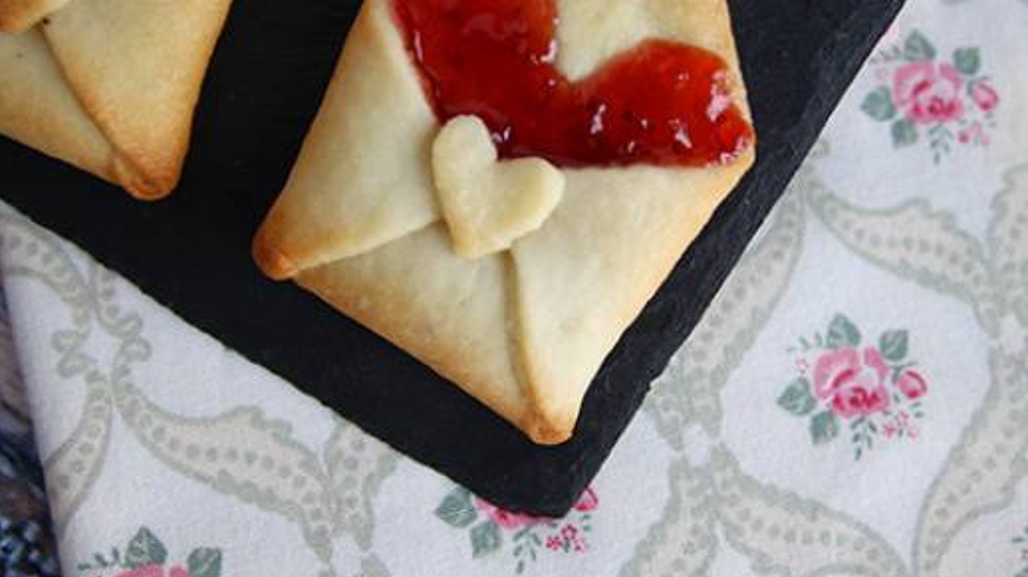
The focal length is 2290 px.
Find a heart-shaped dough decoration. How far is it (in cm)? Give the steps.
Position in the image: (489, 189)
Opposite edges: (437, 135), (528, 232)
Size in the image = √((528 − 437)² + (232 − 135)²) = 133 px
Actual size ≈ 2.5 cm
Distance from the camera = focal length × actual size ÷ size in the image = 2290 × 2.5 ÷ 133 = 43.0 cm
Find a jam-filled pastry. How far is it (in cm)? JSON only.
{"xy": [520, 161], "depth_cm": 42.5}
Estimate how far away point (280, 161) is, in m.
0.456
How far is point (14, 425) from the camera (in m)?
0.466
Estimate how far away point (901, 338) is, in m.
0.486
